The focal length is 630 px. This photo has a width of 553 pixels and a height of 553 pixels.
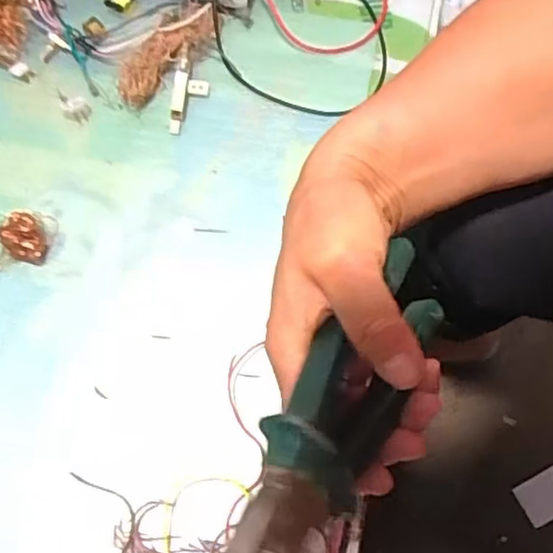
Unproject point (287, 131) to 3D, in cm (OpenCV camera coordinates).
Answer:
(0.9, -12.2, 55.6)

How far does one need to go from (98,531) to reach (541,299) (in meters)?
0.352

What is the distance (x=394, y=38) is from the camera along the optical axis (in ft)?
1.991

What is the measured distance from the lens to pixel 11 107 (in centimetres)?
57.6

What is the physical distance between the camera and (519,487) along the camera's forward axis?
2.378 ft

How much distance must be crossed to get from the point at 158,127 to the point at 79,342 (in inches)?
7.95

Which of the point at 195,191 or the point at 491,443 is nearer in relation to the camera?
the point at 195,191

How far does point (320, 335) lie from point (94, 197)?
1.101 ft

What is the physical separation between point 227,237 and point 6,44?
27.3 centimetres

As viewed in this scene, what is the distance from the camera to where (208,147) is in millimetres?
557

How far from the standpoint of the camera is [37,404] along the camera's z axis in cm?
47.9

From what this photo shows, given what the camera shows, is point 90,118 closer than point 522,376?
Yes

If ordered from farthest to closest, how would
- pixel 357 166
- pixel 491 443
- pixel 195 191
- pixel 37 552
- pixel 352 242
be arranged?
1. pixel 491 443
2. pixel 195 191
3. pixel 37 552
4. pixel 357 166
5. pixel 352 242

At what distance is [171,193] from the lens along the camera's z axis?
0.541 metres

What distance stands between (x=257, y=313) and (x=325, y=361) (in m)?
0.248

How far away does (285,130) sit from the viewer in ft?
1.827

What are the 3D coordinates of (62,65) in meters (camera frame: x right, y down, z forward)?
(-0.191, -0.186, 0.586)

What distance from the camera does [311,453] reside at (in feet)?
0.732

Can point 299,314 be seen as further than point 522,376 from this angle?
No

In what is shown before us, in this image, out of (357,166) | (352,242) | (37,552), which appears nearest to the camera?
(352,242)

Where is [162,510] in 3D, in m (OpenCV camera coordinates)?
(-0.083, 0.171, 0.447)

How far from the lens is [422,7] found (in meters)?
0.644
